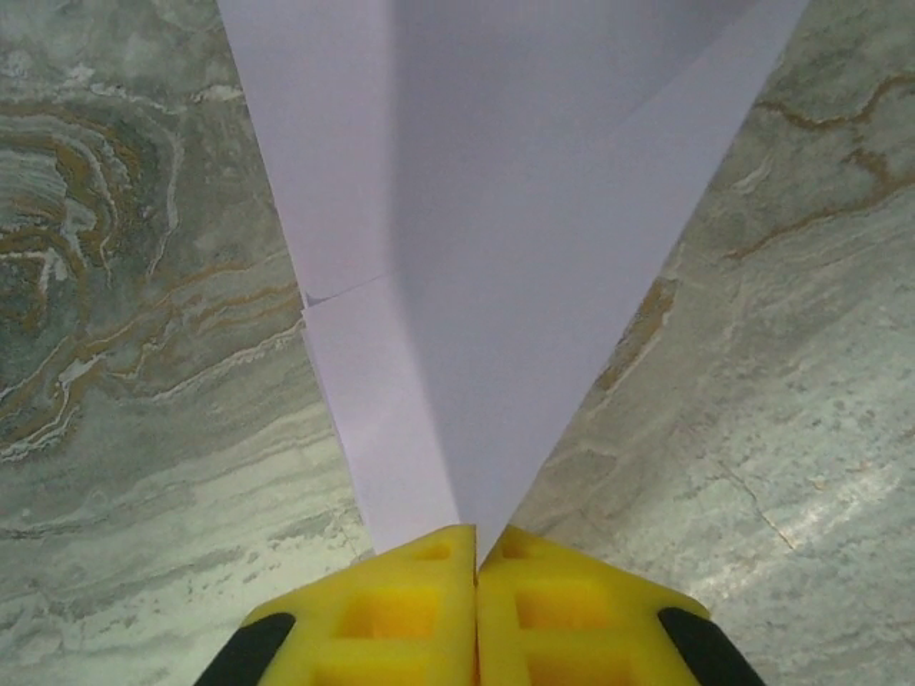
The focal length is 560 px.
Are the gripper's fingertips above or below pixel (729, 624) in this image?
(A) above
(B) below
A
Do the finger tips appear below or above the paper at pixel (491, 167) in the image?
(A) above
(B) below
B
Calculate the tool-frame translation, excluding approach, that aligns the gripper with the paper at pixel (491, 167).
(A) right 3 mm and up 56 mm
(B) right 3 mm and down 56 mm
A
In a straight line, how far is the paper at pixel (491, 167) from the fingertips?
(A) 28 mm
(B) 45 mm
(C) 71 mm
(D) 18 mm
C
